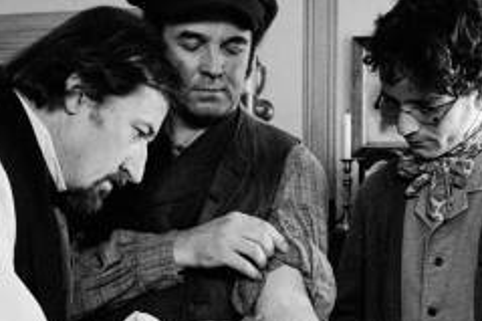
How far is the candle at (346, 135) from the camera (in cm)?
451.6
